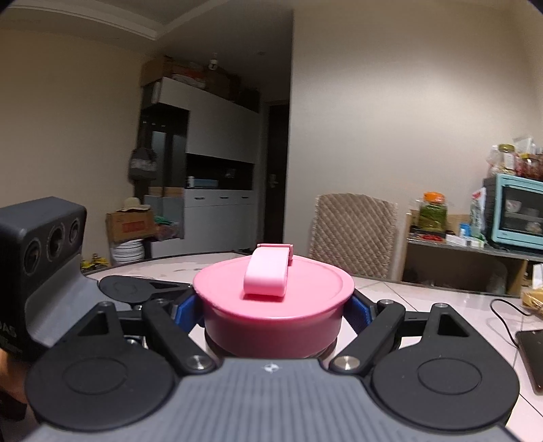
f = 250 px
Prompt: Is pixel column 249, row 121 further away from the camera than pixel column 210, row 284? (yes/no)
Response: Yes

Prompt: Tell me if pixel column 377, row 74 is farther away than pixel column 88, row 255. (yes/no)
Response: No

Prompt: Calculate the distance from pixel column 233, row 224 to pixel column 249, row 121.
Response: The segment joining pixel column 233, row 224 and pixel column 249, row 121 has a length of 1.29 m.

